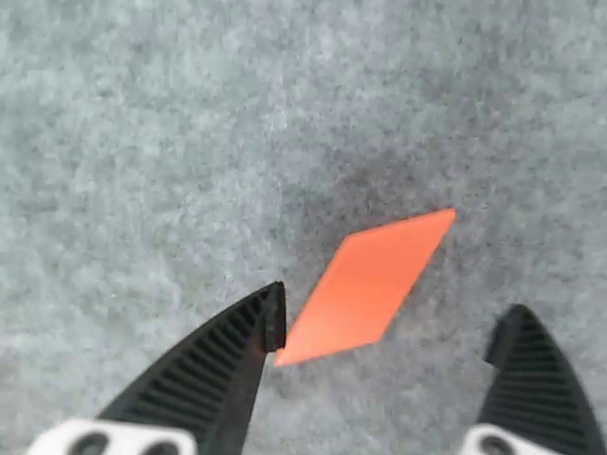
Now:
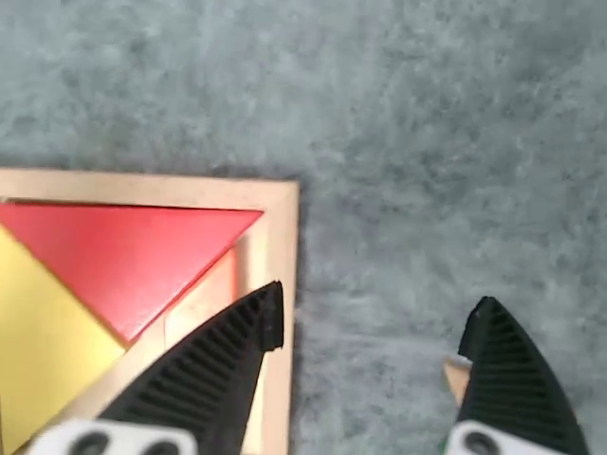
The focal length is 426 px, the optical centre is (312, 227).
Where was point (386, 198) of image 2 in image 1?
[57, 344]
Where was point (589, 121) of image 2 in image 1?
[234, 240]
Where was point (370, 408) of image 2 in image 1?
out of view
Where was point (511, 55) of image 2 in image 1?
[141, 190]
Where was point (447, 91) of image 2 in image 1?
[88, 232]
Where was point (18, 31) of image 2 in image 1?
out of view
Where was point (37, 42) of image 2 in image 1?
out of view
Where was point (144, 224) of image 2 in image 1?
out of view
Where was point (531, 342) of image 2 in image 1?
on the gripper
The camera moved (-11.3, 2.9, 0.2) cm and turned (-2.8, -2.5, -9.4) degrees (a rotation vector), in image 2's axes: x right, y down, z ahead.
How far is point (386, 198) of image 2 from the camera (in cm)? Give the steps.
Same point in image 1: (57, 344)
Lens distortion: small
Corrected for the turn = (57, 344) rotated by (2.8, 2.5, 9.4) degrees = (71, 279)
Disparity in x = 71 − 386 = -315 px
Pixels from centre = 71 − 312 = -241 px
Depth = (focal length × move right − pixels from centre × move ahead) ÷ disparity = (426 × (-11.3) − (-241) × 0.2) ÷ (-315) = (-4813.8 − (-48.2)) ÷ (-315) = -4765.6 ÷ (-315) = 15.1 cm
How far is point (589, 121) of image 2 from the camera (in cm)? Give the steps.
Same point in image 1: (234, 240)
Lens distortion: small
Corrected for the turn = (234, 240) rotated by (2.8, 2.5, 9.4) degrees = (254, 208)
Disparity in x = 254 − 589 = -335 px
Pixels from centre = 254 − 312 = -58 px
Depth = (focal length × move right − pixels from centre × move ahead) ÷ disparity = (426 × (-11.3) − (-58) × 0.2) ÷ (-335) = (-4813.8 − (-11.6)) ÷ (-335) = -4802.2 ÷ (-335) = 14.3 cm
